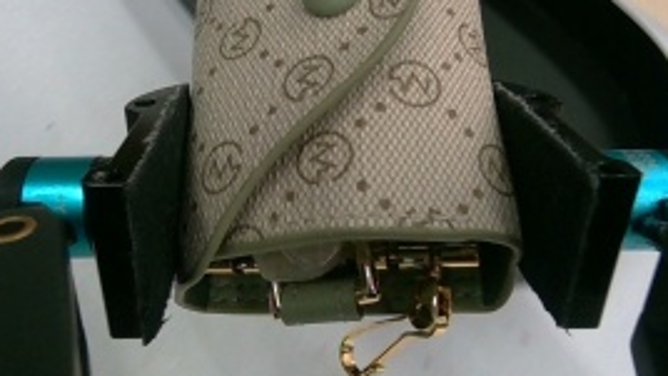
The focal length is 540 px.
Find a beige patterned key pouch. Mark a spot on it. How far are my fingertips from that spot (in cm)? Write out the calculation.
Where the fingertips would meet: pixel (336, 185), depth ≈ 11.2 cm
Beige patterned key pouch: pixel (350, 202), depth ≈ 8.4 cm
Ahead = object depth − fingertip depth = 8.4 − 11.2 = -2.8 cm
Right of the fingertips ≈ 0.0 cm
Down from the fingertips ≈ 0.1 cm
Total distance = √(ahead² + right² + down²) = √((-2.8)² + 0.0² + 0.1²) = 2.8 cm
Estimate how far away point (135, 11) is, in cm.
25.9
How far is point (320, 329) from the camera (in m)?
0.187
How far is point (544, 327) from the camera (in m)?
0.193
